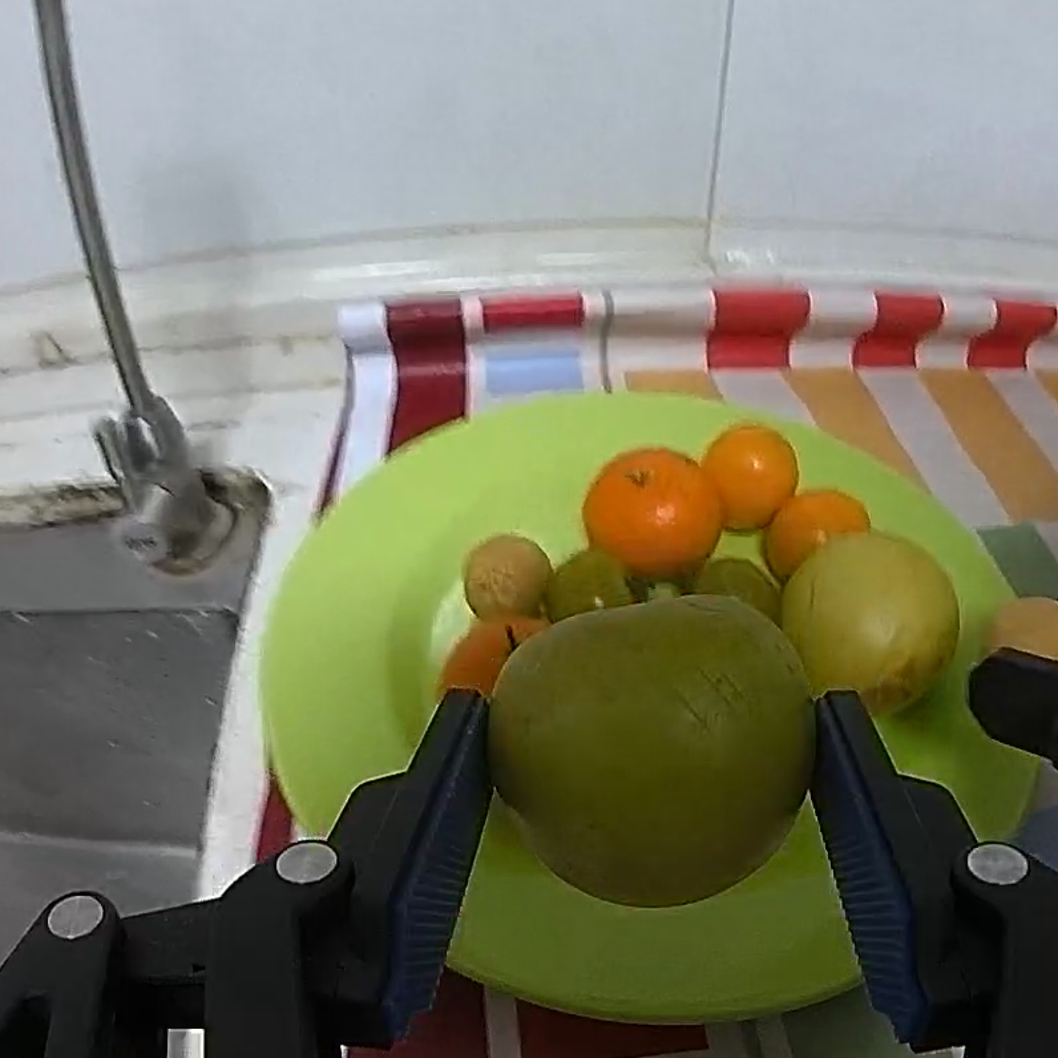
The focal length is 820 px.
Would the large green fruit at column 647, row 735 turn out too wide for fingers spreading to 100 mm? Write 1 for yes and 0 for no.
0

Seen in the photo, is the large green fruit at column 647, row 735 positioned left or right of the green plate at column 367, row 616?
right

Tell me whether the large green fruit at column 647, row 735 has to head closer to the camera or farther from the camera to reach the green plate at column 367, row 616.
farther

